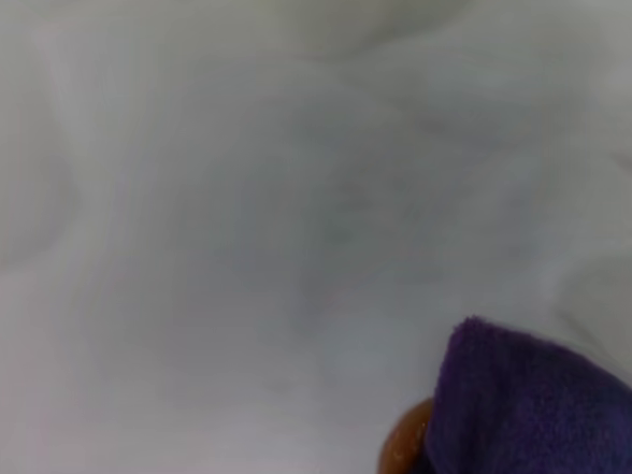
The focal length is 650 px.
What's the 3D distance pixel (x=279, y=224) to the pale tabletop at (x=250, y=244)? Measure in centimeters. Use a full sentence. Measured in 3D, the distance from pixel (x=279, y=224) to the pale tabletop at (x=250, y=244) is 1.2 cm.
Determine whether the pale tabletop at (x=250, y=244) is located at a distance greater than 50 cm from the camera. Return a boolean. False
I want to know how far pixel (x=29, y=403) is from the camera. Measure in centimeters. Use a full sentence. The distance from the camera to pixel (x=29, y=403) is 22.1 cm.
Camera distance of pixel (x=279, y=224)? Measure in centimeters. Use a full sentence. The estimated depth of pixel (x=279, y=224) from the camera is 22.6 cm.
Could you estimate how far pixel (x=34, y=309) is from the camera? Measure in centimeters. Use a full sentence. Pixel (x=34, y=309) is at a depth of 22.9 cm.
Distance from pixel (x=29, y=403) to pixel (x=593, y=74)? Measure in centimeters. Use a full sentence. Pixel (x=29, y=403) lies at a distance from pixel (x=593, y=74) of about 22.3 cm.
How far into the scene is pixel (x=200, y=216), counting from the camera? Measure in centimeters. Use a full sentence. Pixel (x=200, y=216) lies at roughly 23.0 cm from the camera.
